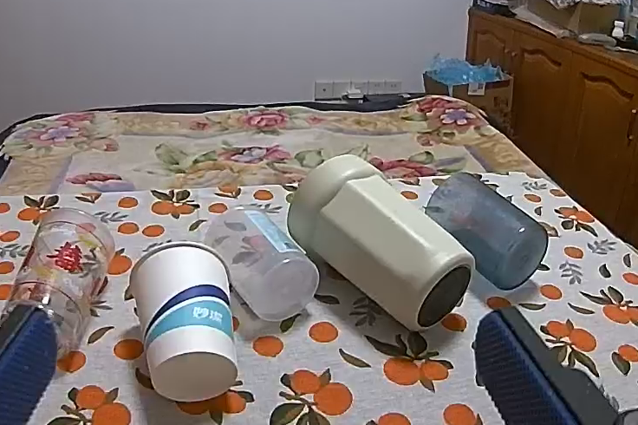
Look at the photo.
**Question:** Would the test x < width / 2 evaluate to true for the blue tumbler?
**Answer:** no

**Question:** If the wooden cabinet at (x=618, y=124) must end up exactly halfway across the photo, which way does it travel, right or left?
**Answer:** left

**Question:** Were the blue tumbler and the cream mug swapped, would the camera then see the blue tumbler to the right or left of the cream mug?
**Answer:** left

